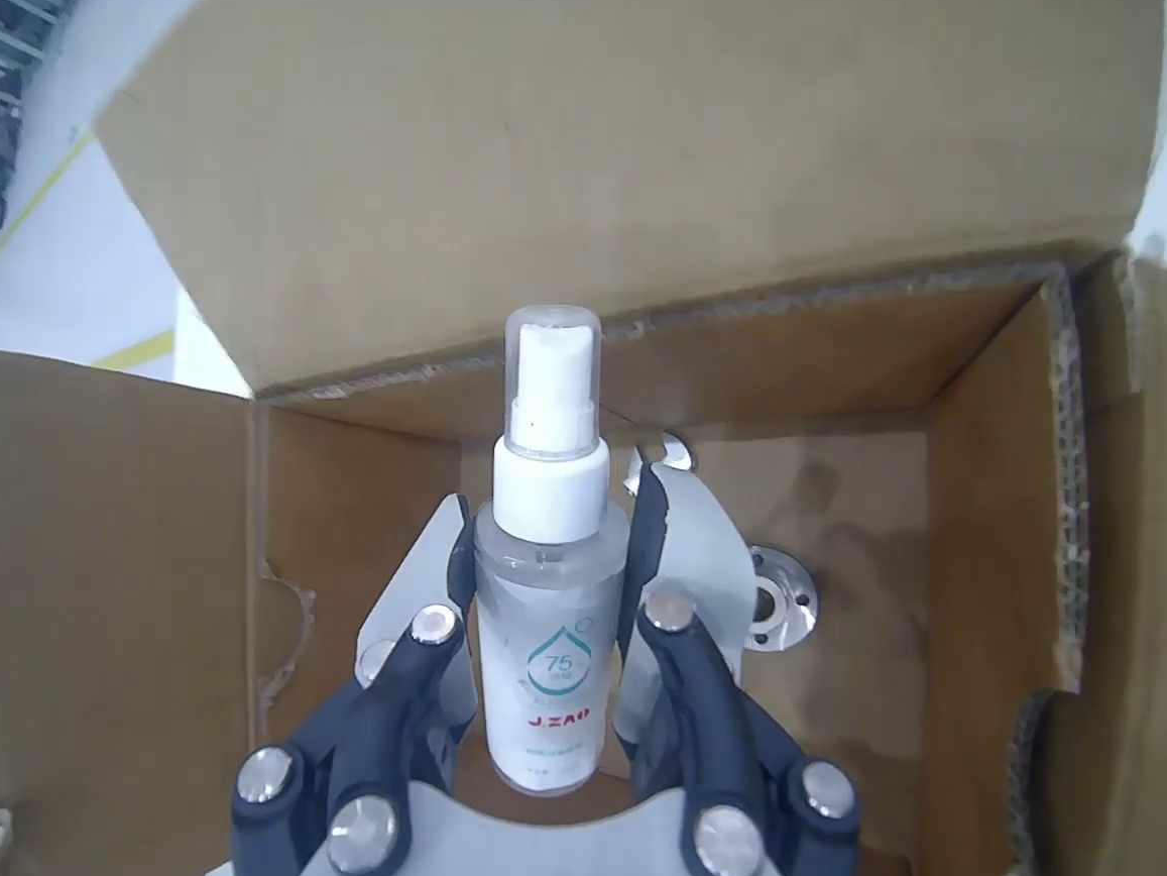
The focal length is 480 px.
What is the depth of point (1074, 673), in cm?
9.2
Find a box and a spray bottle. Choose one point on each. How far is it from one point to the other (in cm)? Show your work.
Box: pixel (841, 231), depth ≈ 10.7 cm
Spray bottle: pixel (550, 538), depth ≈ 10.1 cm
Difference in the image plane ≈ 9.7 cm
Depth difference = 10.7 - 10.1 = 0.6 cm
Straight-line distance = sqrt(difference in the image plane^2 + depth difference^2) = sqrt(9.7^2 + 0.6^2) = 9.7 cm
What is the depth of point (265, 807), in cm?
6.5
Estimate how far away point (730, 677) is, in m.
0.075
